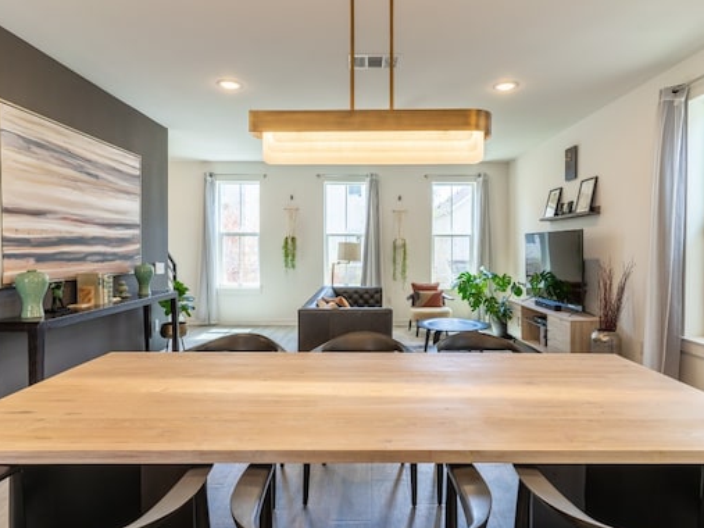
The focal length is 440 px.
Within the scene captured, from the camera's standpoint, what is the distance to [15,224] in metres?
2.89

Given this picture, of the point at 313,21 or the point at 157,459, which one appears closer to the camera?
the point at 157,459

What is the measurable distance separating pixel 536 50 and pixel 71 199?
3590 millimetres

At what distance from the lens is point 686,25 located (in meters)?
2.55

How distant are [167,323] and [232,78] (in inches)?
112

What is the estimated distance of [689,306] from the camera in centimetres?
315

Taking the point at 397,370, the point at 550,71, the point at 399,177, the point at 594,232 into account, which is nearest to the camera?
the point at 397,370

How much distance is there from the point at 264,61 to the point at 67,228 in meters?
1.95

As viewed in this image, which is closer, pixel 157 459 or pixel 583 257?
pixel 157 459

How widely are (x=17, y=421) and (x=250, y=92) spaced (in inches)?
128

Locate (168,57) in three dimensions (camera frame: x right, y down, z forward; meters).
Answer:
(-1.30, -1.47, 3.15)

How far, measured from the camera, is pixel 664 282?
10.3ft

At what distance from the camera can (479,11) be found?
2.44 metres

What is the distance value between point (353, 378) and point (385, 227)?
18.4 ft

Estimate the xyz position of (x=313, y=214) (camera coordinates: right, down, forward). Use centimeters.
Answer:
(-62, -80, 709)

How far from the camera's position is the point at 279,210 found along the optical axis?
7.10m

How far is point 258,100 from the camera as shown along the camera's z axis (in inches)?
159

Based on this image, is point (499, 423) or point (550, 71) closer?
point (499, 423)

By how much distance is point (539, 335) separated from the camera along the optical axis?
5387mm

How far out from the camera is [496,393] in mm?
1381

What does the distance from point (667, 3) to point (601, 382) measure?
219 centimetres

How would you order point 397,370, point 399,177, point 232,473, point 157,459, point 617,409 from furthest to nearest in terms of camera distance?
point 399,177
point 232,473
point 397,370
point 617,409
point 157,459

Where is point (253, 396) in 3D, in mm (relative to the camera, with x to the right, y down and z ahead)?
(-303, 410, 1372)
